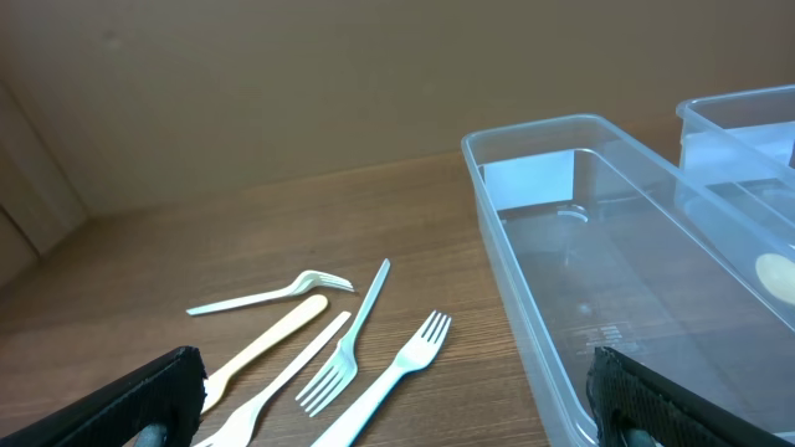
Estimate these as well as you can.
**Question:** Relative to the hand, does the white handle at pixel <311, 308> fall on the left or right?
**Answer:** Left

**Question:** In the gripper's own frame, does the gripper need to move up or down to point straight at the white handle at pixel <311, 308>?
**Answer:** Down

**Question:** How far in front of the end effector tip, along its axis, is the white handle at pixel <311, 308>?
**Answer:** About 224mm

